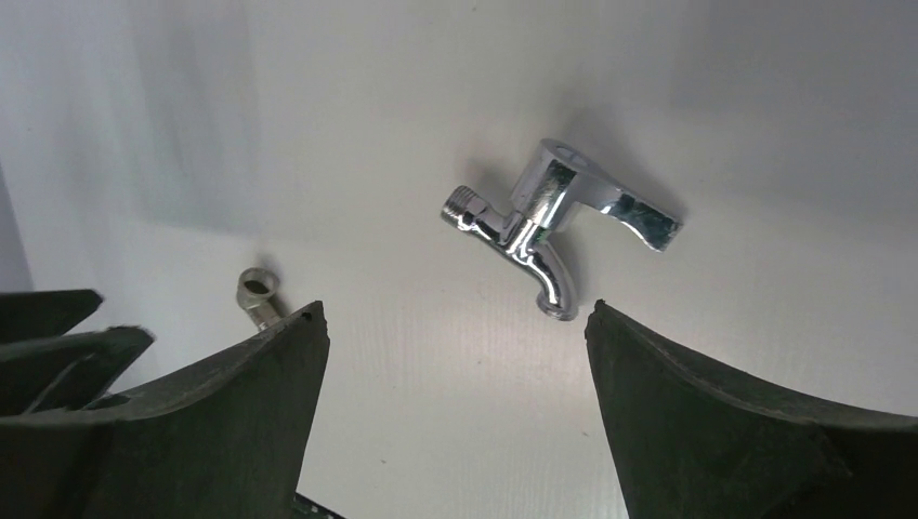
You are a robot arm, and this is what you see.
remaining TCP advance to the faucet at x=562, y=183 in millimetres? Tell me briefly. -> 59 mm forward.
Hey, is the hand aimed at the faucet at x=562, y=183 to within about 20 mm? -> No.
